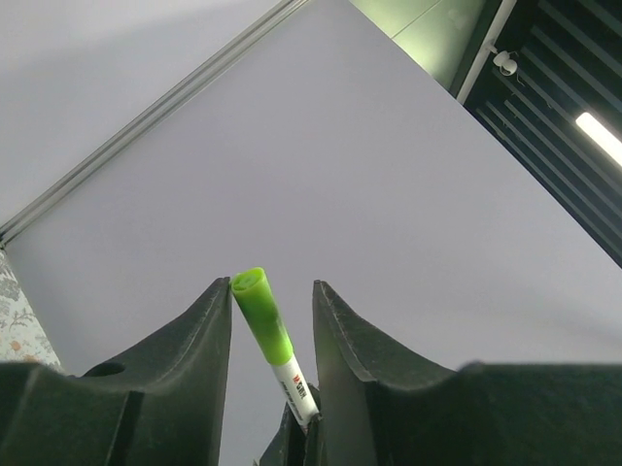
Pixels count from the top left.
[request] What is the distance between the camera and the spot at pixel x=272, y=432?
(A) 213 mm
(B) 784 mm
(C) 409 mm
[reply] B
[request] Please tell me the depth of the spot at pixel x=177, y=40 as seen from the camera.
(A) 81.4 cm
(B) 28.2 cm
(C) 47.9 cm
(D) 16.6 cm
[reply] A
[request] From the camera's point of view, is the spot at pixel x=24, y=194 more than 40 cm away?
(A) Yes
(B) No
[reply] A
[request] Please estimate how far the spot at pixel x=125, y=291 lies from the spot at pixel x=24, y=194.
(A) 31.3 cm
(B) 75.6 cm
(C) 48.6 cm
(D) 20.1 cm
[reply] A
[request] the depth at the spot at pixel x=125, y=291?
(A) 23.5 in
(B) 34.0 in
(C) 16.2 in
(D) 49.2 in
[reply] B
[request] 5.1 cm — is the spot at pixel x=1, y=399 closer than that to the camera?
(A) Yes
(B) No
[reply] A
